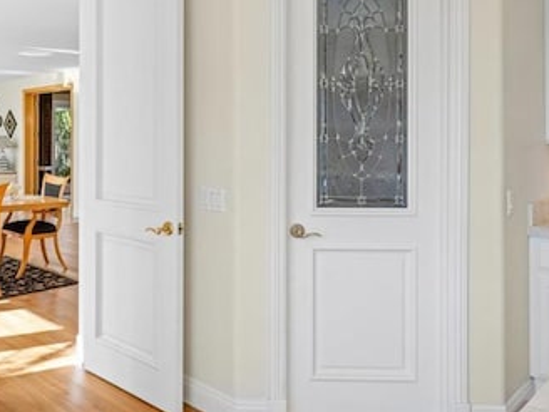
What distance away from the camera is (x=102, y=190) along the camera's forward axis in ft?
10.1

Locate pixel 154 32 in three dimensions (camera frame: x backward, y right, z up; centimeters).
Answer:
(-275, -57, 83)

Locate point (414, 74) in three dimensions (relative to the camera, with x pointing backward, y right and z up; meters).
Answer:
(-2.77, 0.62, 0.60)

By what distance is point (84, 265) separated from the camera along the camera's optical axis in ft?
10.6

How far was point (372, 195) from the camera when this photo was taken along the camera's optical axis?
9.27 ft

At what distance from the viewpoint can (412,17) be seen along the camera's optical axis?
2747 millimetres

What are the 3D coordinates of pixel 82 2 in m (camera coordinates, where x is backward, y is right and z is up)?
(-3.10, -1.06, 1.13)

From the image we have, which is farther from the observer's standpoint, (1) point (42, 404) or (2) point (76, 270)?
(2) point (76, 270)

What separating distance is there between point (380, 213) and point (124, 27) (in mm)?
1539

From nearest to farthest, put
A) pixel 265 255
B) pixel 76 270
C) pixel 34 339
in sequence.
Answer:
pixel 265 255 < pixel 34 339 < pixel 76 270

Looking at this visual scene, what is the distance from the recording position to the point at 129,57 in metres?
2.87

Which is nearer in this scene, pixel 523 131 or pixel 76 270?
pixel 523 131

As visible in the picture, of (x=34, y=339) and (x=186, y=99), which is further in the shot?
(x=34, y=339)

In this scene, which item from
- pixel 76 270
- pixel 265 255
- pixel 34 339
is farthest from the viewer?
pixel 76 270

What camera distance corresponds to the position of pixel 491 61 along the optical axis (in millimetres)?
2726

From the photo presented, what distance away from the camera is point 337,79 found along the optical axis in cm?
277

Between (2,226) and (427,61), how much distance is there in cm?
450

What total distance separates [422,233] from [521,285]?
607mm

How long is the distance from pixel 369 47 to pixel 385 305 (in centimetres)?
118

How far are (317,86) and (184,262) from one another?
106cm

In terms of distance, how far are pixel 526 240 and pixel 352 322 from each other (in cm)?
97

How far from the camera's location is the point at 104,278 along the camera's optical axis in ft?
10.3

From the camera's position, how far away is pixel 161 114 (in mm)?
2760
